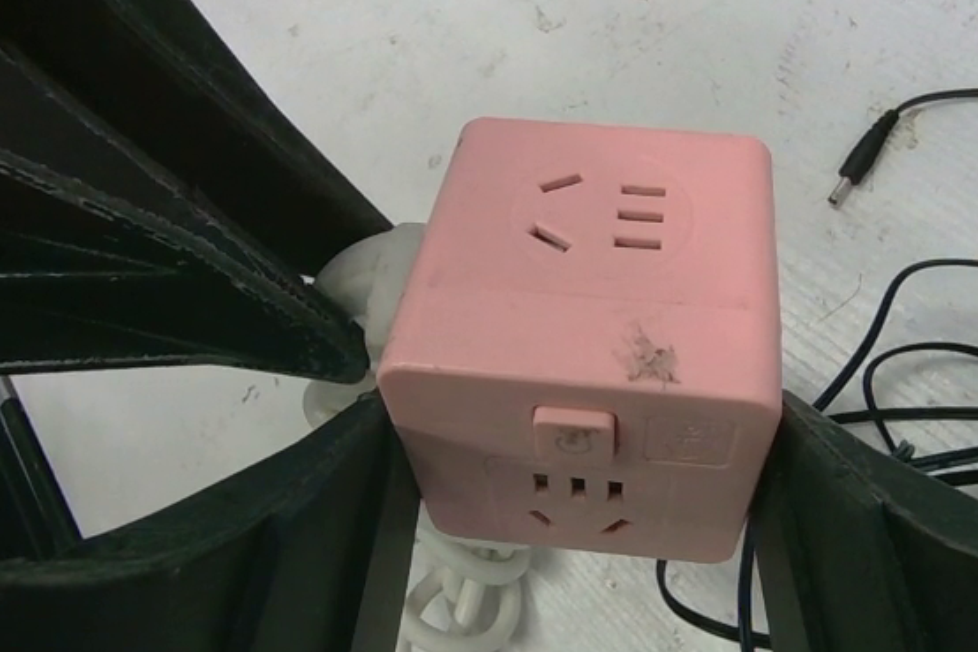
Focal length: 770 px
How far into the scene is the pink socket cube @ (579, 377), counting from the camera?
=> 10.7 cm
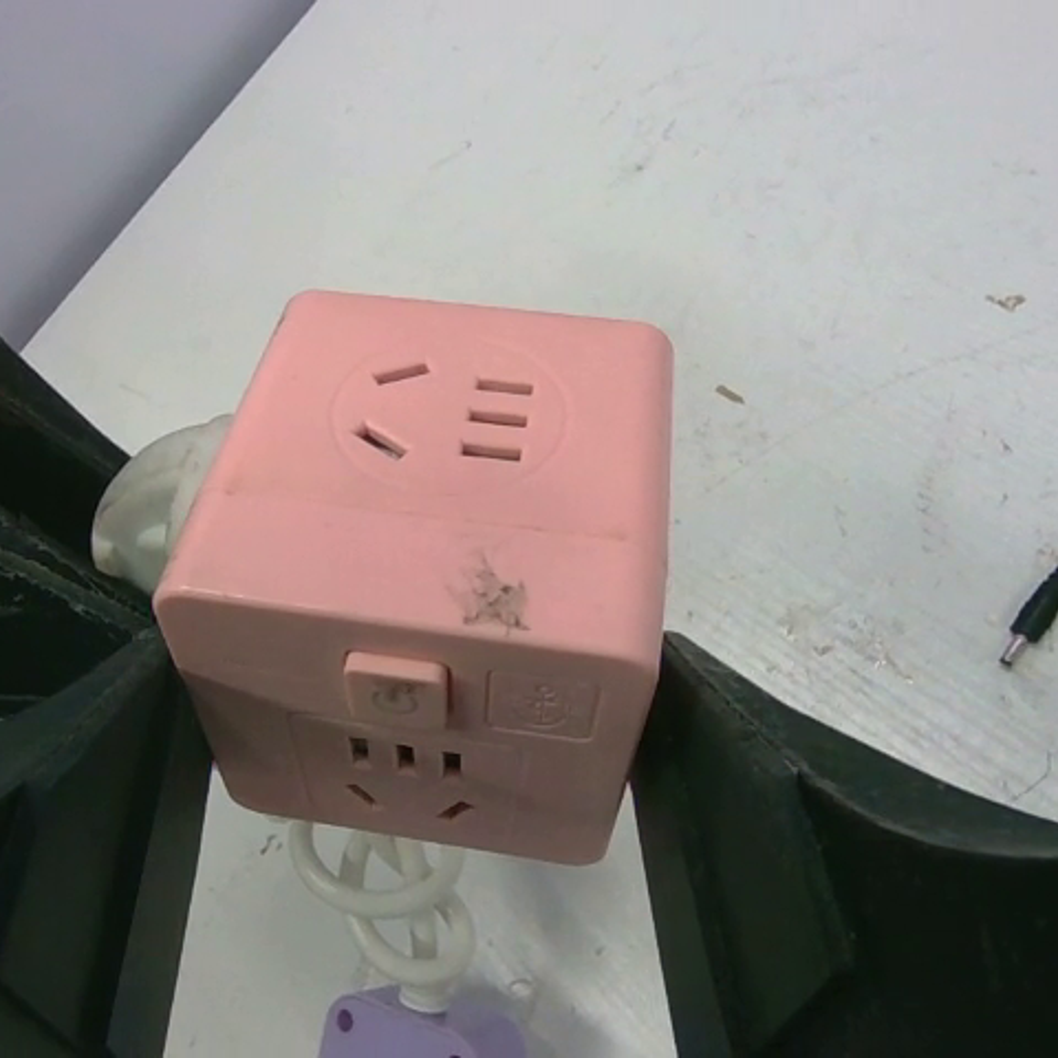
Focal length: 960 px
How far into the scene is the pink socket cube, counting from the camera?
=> 10.7 cm
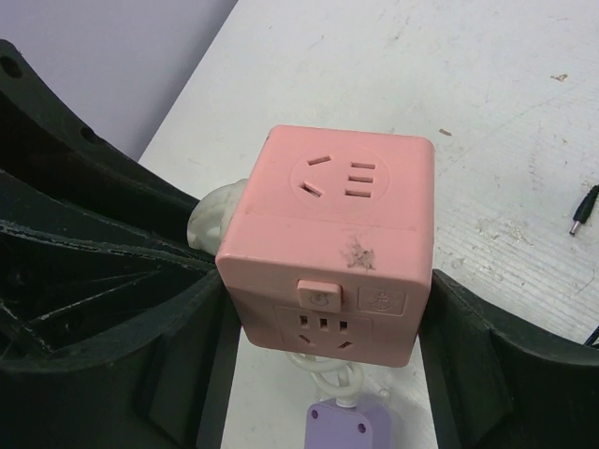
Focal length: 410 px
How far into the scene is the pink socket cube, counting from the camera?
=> 10.7 cm
